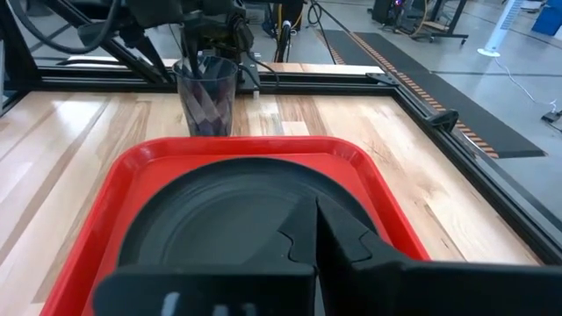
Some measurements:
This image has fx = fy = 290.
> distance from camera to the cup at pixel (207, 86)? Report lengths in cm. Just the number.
37.4
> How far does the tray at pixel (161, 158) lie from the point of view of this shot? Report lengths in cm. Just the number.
40.7
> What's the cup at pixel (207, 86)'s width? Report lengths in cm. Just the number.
7.5
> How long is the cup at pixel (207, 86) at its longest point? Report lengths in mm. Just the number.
113
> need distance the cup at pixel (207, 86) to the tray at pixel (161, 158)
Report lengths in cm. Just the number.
12.6
